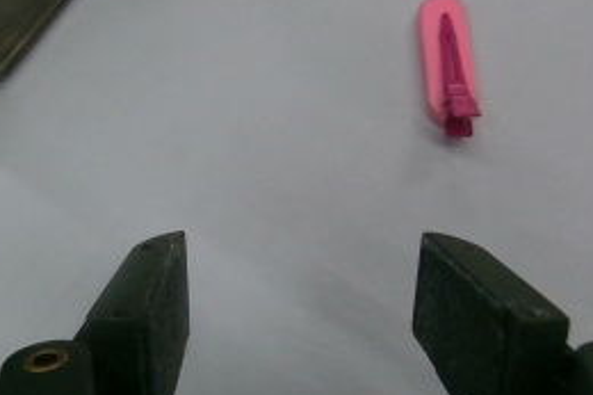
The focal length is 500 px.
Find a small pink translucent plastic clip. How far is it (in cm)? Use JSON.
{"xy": [443, 23], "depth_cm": 15.4}
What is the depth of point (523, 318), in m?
0.068
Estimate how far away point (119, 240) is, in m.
0.156
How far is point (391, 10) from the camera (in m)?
0.167
